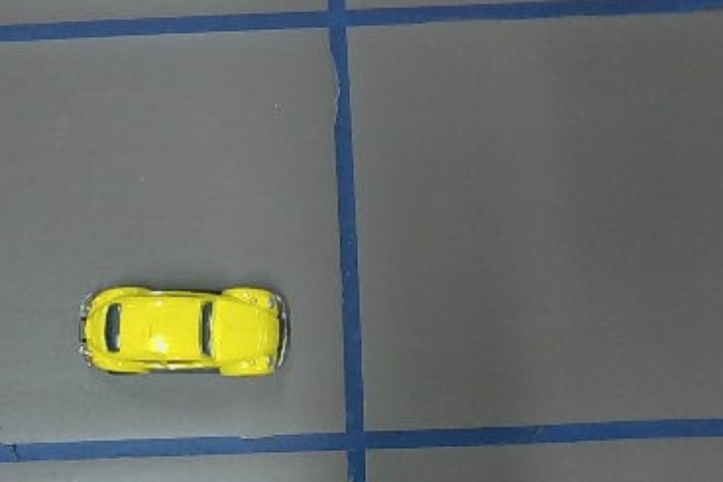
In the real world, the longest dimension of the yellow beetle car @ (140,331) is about 11 cm.
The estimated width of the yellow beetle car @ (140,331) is 4 cm.
